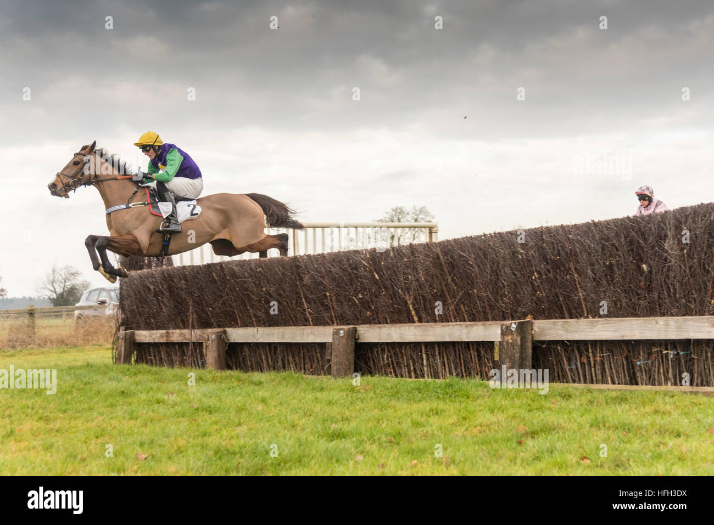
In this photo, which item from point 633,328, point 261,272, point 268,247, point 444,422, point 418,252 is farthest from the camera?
point 268,247

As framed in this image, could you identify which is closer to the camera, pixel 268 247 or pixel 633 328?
pixel 633 328

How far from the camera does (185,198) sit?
10000mm

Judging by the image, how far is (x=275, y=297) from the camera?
347 inches

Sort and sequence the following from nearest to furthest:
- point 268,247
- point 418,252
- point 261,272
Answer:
point 418,252, point 261,272, point 268,247

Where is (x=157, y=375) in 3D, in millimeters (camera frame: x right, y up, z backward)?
(-2934, -1663, -8867)

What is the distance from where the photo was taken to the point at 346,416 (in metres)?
5.44

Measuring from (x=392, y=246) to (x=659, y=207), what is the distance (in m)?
4.60

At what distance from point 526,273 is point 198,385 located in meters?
4.29

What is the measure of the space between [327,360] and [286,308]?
40.9 inches

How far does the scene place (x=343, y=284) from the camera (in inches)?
318

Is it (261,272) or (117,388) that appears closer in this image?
(117,388)

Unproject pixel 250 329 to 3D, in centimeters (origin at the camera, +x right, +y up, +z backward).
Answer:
(-158, -100, -896)

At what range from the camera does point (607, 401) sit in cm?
564

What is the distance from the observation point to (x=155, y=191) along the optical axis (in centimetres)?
973

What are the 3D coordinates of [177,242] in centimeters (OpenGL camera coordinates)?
(-300, 34, -1007)

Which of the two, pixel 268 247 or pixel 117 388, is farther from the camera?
pixel 268 247

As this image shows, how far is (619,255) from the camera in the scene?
6191 mm

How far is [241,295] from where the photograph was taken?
365 inches

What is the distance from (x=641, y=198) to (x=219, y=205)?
700cm

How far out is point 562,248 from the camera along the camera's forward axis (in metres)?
6.48

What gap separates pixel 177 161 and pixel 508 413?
6727 millimetres
